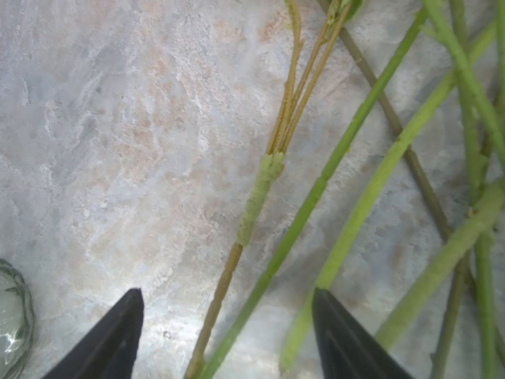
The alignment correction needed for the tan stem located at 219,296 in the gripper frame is 1 centimeter left and 4 centimeters down.
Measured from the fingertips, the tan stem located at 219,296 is 5 centimeters away.
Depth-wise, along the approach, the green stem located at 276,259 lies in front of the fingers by 4 centimeters.
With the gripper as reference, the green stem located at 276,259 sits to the right.
